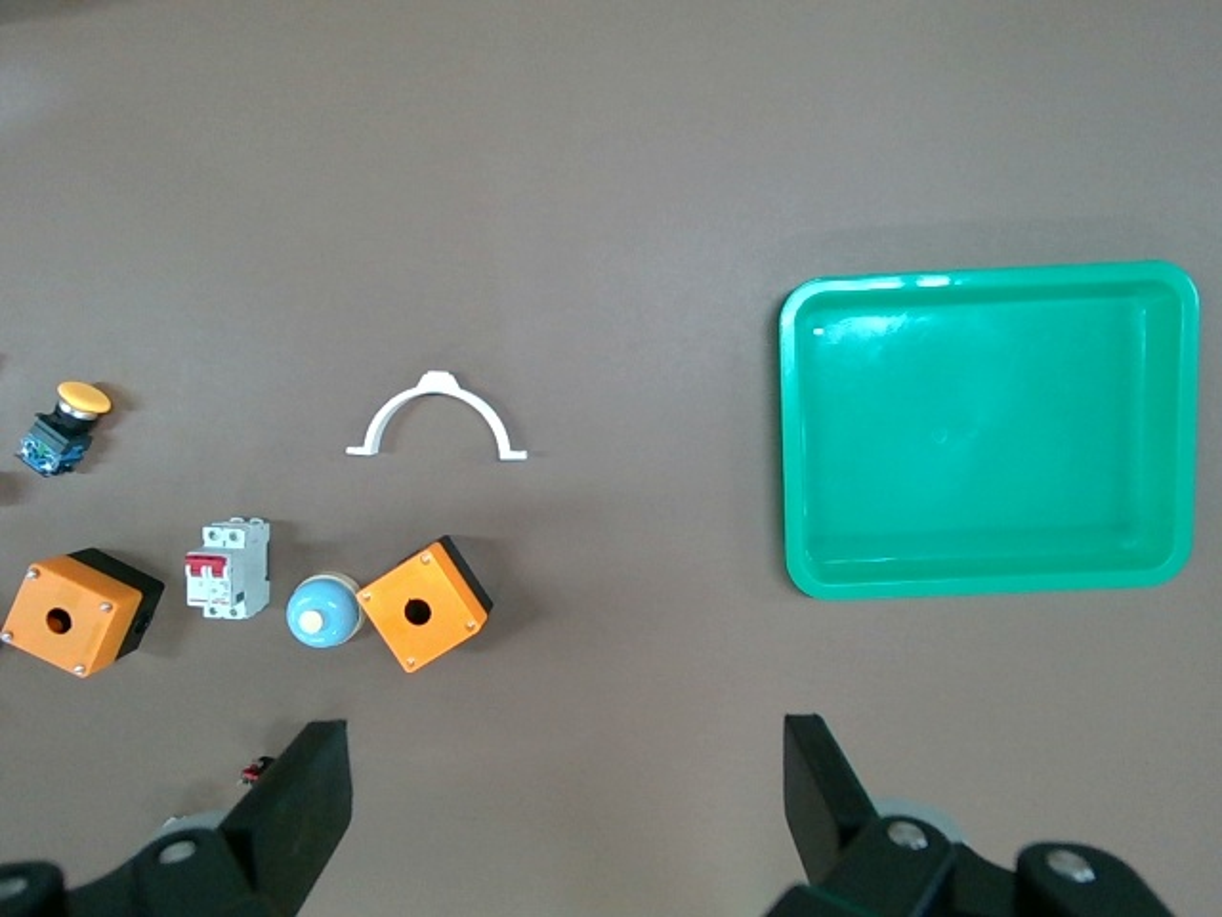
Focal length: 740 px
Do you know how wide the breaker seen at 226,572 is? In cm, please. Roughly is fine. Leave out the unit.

6

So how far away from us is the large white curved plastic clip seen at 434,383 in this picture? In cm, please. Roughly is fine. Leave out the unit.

62

